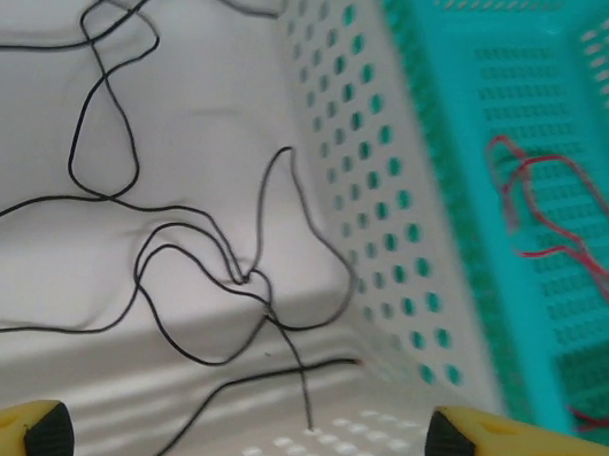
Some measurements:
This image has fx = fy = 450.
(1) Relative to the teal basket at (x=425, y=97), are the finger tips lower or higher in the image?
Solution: Lower.
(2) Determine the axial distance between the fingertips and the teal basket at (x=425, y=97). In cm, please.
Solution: 10.9 cm.
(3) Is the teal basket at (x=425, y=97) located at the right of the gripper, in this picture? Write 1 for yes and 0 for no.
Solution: 1
